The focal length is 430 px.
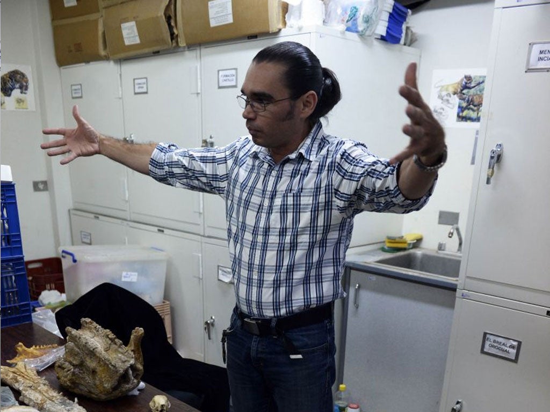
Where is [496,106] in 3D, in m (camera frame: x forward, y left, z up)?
(1.59, -0.82, 0.37)

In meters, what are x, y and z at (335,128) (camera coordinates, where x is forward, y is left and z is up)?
(2.03, -0.29, 0.37)

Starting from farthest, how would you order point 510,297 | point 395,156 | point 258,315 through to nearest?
point 510,297 → point 258,315 → point 395,156

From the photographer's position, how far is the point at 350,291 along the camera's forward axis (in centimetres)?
217

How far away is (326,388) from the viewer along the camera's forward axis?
4.28ft

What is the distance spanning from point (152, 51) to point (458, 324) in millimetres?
2140

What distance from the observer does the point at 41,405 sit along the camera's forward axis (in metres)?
0.99

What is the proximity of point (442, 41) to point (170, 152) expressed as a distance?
170cm

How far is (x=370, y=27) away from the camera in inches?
79.3

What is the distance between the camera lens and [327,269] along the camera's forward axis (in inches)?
49.6

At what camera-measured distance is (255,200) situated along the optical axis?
1279mm

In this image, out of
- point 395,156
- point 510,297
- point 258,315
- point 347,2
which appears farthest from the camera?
point 347,2

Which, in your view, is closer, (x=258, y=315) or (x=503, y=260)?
(x=258, y=315)

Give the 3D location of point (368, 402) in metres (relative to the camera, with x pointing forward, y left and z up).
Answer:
(2.19, -0.48, -1.00)

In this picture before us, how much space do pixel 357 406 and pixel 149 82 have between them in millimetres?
2154

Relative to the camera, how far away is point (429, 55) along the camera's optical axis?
238 centimetres

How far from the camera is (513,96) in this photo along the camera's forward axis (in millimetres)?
1548

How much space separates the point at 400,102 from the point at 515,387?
1.49 m

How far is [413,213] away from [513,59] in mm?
1091

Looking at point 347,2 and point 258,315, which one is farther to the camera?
point 347,2

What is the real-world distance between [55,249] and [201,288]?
1651 millimetres

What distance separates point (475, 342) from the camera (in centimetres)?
171

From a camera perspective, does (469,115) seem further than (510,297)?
Yes
